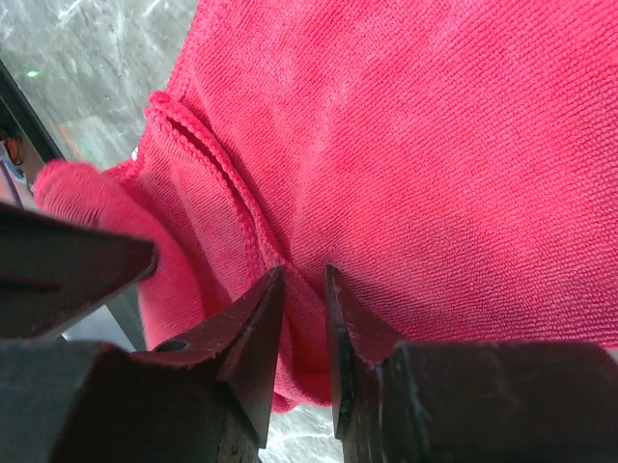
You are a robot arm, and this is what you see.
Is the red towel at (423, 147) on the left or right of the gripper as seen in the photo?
Pretty sure it's right.

